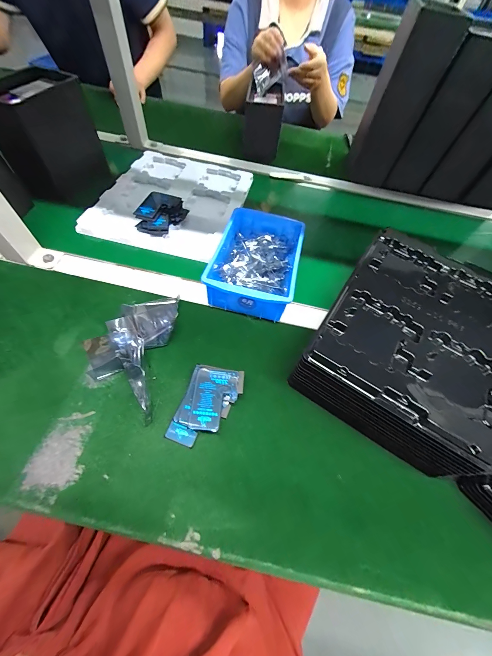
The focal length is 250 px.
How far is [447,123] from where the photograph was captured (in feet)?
1.82

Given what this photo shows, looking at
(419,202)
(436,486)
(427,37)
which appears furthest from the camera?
(419,202)

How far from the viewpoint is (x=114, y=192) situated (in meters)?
0.53

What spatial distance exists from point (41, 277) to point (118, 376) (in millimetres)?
239

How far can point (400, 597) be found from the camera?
24.0 cm

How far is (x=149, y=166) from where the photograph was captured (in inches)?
24.08

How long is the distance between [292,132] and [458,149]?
0.42 metres

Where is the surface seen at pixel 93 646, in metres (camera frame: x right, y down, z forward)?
(-0.102, 0.213, 0.167)

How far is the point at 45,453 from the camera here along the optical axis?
0.28m

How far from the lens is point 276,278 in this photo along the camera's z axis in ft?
1.36

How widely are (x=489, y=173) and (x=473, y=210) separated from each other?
8.5 centimetres

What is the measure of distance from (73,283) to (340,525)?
1.648ft

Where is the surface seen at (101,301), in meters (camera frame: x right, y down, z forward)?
(-0.228, -0.041, 0.393)

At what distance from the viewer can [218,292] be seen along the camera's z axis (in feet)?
1.19

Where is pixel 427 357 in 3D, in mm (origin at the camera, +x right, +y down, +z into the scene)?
(209, 34, 286)

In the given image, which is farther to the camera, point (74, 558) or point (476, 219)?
point (476, 219)

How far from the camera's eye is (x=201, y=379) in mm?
314

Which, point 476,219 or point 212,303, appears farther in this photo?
point 476,219

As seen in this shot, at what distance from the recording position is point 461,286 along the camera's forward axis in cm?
37.5

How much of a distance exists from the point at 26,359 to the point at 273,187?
65.6cm

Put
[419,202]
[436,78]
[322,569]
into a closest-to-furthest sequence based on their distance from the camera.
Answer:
[322,569] < [436,78] < [419,202]

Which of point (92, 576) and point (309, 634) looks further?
point (309, 634)

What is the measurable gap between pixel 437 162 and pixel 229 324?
2.223 feet
